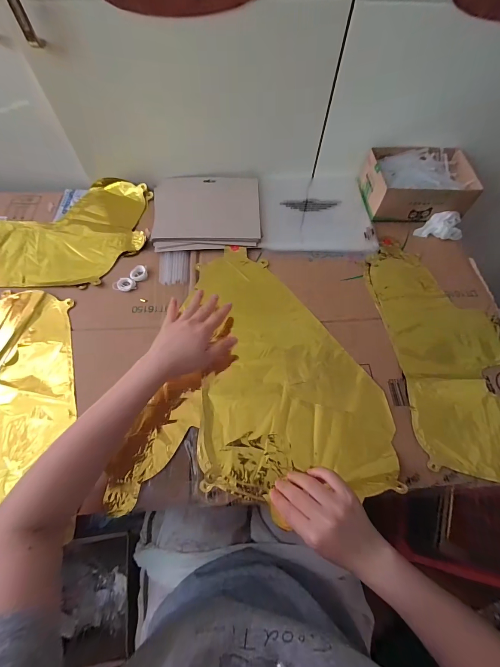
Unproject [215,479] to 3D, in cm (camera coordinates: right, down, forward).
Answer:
(-4.4, 18.9, 38.5)

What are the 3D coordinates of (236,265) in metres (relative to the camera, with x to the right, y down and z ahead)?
(-0.024, -0.119, 0.522)

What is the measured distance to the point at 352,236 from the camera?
65.4 cm

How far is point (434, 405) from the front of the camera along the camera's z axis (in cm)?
42.6

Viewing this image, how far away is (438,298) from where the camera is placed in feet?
1.637

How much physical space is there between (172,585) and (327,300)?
1.677 ft

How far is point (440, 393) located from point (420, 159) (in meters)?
0.446

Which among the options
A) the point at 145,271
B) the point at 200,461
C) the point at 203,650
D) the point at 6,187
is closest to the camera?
the point at 203,650

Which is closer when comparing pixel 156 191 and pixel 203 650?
pixel 203 650

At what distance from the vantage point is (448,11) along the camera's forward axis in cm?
42.6

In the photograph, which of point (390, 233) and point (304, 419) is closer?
point (304, 419)

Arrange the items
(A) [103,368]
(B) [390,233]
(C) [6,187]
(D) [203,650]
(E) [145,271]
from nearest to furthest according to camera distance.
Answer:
(D) [203,650]
(A) [103,368]
(E) [145,271]
(B) [390,233]
(C) [6,187]

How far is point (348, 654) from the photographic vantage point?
0.863ft

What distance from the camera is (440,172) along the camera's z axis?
0.564m

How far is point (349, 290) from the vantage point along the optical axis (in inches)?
19.86

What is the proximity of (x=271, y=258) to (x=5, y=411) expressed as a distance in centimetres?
46.2

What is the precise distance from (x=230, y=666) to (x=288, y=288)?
1.464 ft

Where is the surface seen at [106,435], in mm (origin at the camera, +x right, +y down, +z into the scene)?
(-156, 111, 322)

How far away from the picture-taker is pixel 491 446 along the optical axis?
0.411 m

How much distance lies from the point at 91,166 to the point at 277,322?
478mm

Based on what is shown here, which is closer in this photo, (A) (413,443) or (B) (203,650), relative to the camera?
(B) (203,650)

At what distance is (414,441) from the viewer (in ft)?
1.341

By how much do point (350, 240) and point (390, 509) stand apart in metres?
0.564
